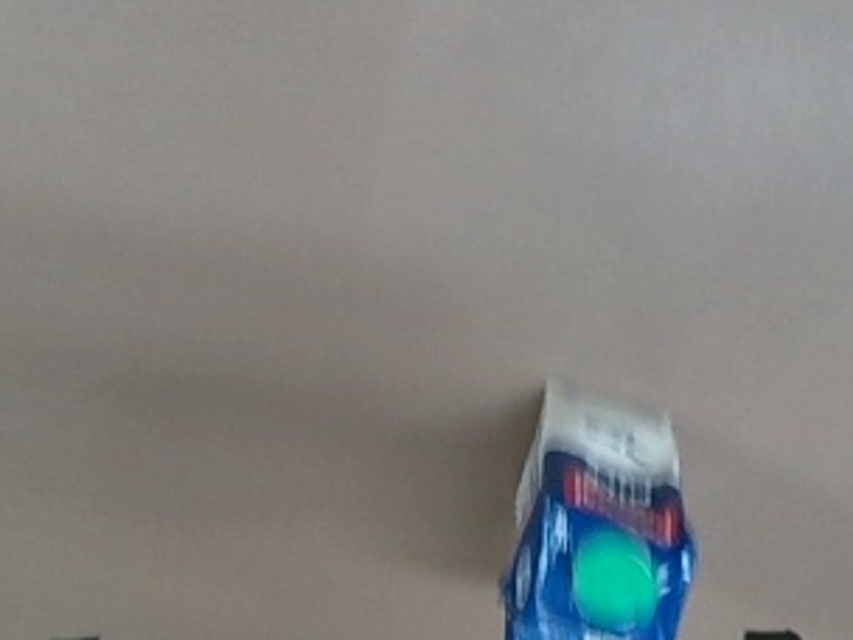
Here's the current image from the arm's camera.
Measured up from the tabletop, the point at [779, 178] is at 0 centimetres.
